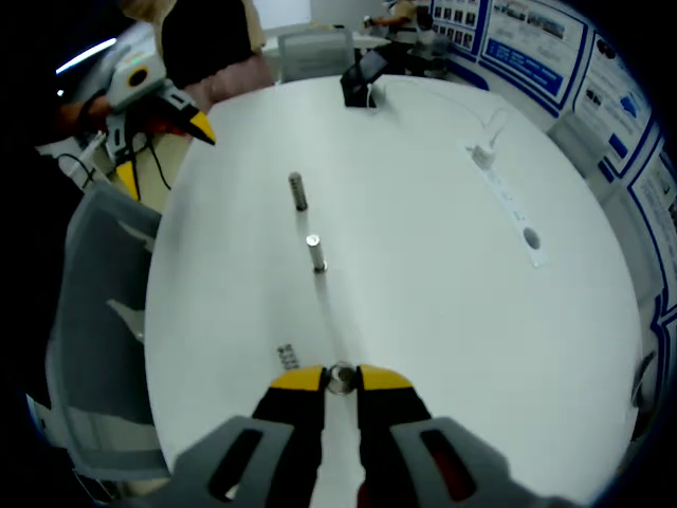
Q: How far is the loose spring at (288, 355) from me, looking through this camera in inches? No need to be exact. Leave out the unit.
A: 8
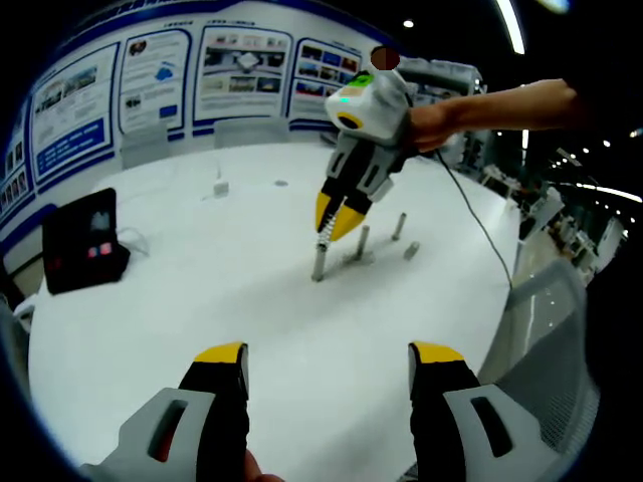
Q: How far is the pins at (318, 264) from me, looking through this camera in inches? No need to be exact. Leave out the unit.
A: 11
